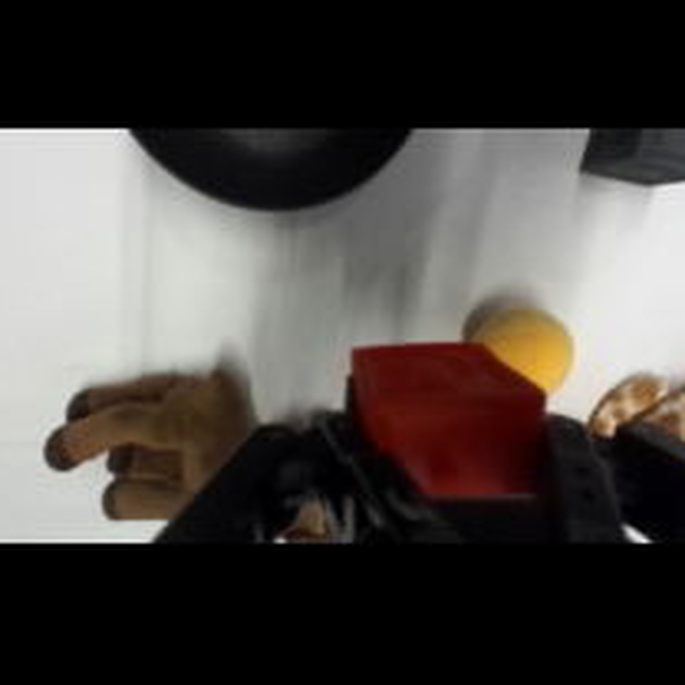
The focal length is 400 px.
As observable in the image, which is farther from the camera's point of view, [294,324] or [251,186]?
[294,324]

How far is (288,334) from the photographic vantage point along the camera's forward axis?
304 millimetres

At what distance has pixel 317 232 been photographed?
11.30 inches

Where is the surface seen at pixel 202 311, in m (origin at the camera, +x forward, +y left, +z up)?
(0.297, 0.103, 0.023)

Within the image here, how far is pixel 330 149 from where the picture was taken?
265 mm

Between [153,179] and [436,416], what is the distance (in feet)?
0.86

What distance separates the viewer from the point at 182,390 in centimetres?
28.3

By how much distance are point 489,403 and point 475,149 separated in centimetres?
23.4

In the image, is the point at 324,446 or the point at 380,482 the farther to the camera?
the point at 324,446

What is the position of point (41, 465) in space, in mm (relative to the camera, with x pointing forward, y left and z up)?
(323, 239, -98)

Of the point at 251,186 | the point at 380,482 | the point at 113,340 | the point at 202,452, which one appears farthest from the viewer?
the point at 113,340

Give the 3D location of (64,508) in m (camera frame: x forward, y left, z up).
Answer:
(0.333, 0.228, -0.137)

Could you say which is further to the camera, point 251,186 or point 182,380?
point 182,380

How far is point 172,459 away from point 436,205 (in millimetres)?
272

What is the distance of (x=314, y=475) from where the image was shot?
10.8cm

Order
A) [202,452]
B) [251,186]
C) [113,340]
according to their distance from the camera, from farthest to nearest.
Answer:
[113,340] → [202,452] → [251,186]

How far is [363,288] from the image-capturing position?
29.8 centimetres

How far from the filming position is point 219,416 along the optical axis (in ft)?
0.91

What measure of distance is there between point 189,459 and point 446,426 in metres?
0.22

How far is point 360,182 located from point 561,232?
0.566 ft

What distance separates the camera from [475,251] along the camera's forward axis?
296 mm

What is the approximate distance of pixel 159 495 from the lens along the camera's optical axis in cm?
30.3

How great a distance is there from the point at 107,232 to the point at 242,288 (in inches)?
3.85
